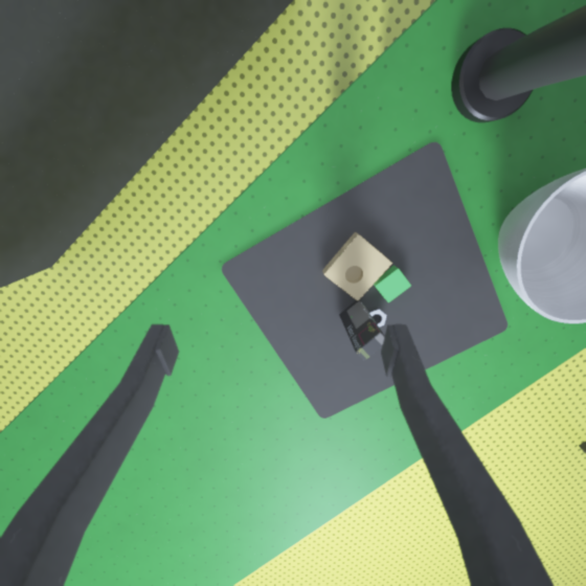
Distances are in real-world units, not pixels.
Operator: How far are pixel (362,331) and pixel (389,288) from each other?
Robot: 88 mm
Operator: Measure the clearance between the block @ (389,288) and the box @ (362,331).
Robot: 29 mm
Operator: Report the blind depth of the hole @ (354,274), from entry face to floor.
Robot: 12 mm
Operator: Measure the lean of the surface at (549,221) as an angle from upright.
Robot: 90°
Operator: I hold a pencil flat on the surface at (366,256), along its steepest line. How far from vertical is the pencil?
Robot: 90°
